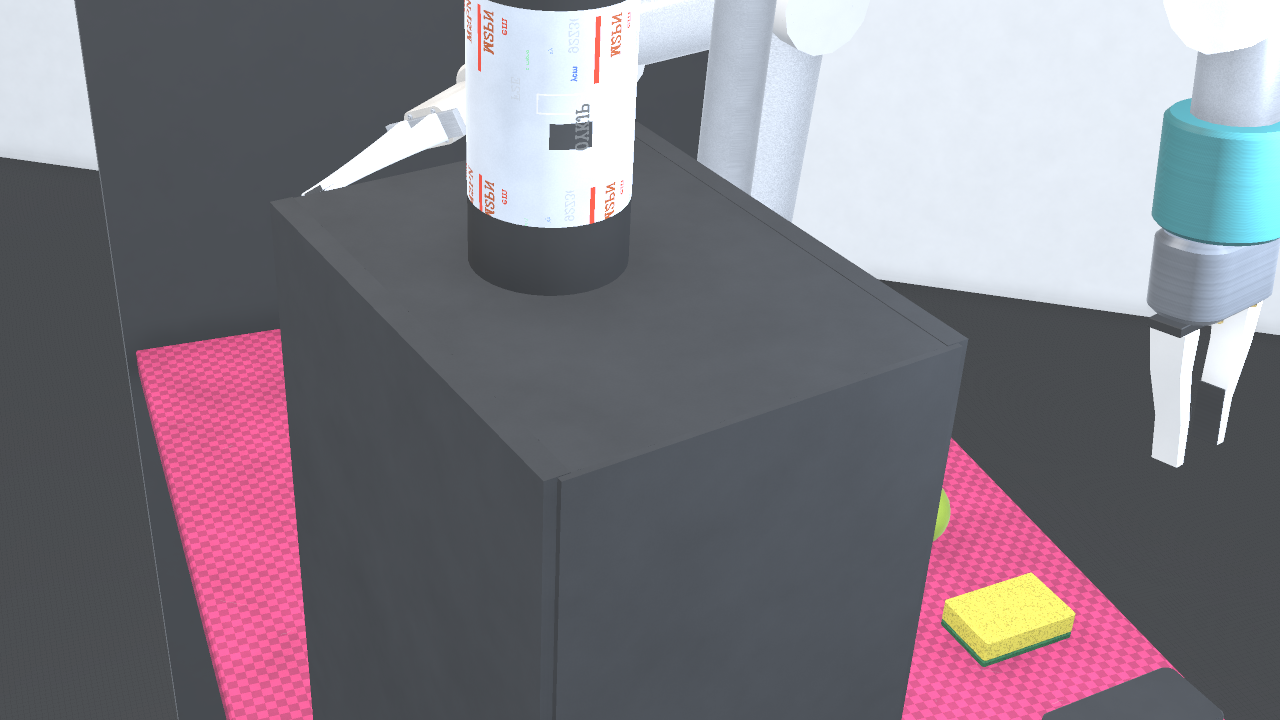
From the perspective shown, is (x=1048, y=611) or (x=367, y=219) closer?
(x=367, y=219)

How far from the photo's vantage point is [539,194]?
817 millimetres

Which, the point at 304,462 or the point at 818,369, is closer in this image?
the point at 818,369

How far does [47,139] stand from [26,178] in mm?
121

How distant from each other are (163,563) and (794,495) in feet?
4.047

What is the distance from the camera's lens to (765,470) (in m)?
0.782

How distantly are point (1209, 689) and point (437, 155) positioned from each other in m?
1.721

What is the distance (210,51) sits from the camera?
1.574 meters

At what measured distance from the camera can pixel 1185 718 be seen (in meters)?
1.291

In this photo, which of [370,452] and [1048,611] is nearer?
[370,452]

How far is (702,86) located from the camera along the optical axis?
70.96 inches

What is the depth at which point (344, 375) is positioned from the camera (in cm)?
89.3

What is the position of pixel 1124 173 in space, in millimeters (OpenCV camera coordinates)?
(1090, -420, 3636)

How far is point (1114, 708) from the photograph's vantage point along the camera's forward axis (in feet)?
4.256

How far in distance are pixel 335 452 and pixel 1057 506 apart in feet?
7.952

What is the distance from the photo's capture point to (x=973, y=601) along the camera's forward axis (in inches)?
54.02

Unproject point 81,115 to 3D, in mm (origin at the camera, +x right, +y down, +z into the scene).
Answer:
(-1433, -627, 4145)
